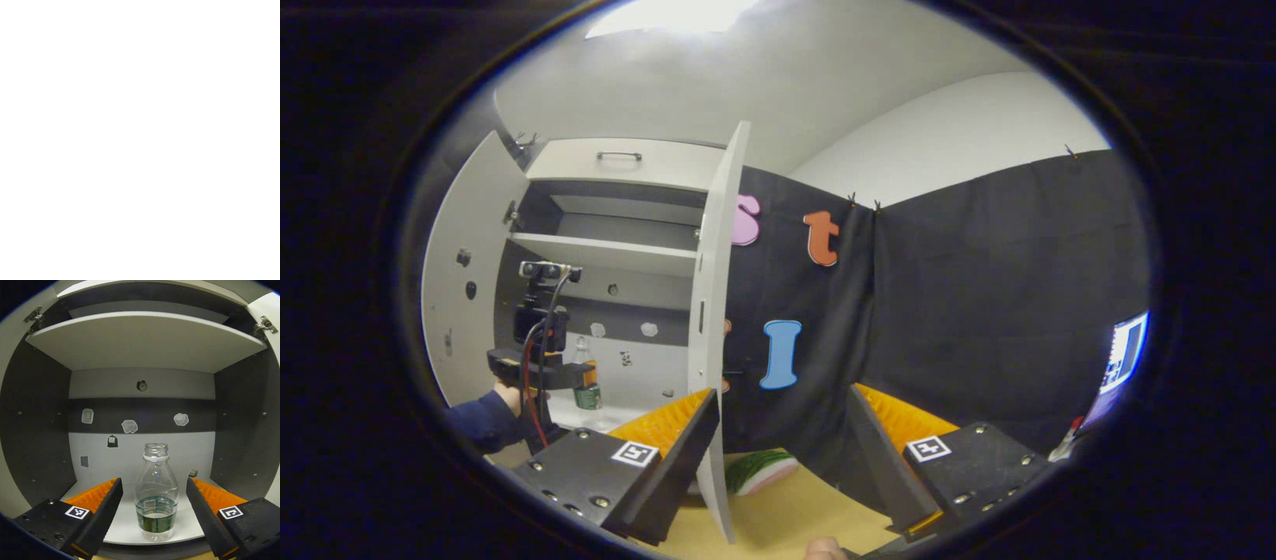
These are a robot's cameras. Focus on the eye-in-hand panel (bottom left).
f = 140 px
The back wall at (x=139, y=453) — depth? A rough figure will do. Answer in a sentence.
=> The back wall at (x=139, y=453) has a depth from the camera of 0.36 m.
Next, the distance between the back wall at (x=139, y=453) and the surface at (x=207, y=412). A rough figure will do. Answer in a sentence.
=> Taking depth into account, the back wall at (x=139, y=453) and the surface at (x=207, y=412) are 0.24 m apart.
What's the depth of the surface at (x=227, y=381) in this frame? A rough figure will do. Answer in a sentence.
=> The depth of the surface at (x=227, y=381) is 0.30 m.
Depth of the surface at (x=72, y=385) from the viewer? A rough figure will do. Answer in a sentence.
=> Measured from the camera, the surface at (x=72, y=385) is 0.37 m away.
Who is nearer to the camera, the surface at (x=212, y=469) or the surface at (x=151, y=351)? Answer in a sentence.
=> Between the surface at (x=212, y=469) and the surface at (x=151, y=351), the lens is nearest to the surface at (x=151, y=351).
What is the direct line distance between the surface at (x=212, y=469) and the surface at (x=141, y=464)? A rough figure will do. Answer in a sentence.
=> The surface at (x=212, y=469) and the surface at (x=141, y=464) sit about 0.23 m from each other.
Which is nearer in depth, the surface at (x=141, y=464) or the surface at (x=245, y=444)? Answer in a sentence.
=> Comparing the surface at (x=141, y=464) with the surface at (x=245, y=444), the nearer to the camera is the surface at (x=245, y=444).
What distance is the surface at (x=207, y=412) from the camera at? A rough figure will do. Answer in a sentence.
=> The estimated depth of the surface at (x=207, y=412) from the camera is 0.36 m.
